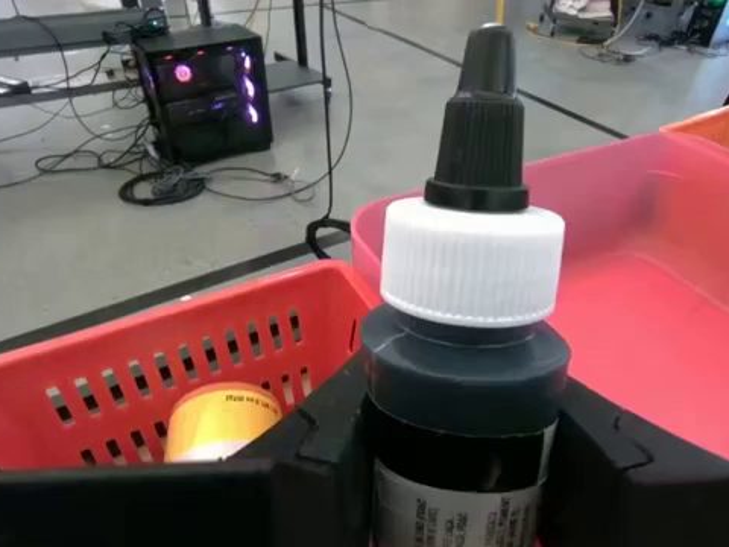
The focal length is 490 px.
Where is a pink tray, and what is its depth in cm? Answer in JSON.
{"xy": [714, 318], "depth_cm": 23.2}
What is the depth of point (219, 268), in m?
1.52
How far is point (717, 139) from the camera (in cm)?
28.3
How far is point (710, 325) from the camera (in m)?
0.23
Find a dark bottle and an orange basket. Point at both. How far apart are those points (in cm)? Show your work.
Dark bottle: pixel (468, 356), depth ≈ 7.2 cm
Orange basket: pixel (63, 403), depth ≈ 13.7 cm
Offset in the image plane ≈ 10.7 cm
Depth offset = 13.7 - 7.2 = 6.5 cm
Straight-line distance = √(offset in the image plane² + depth offset²) = √(10.7² + 6.5²) = 12.5 cm
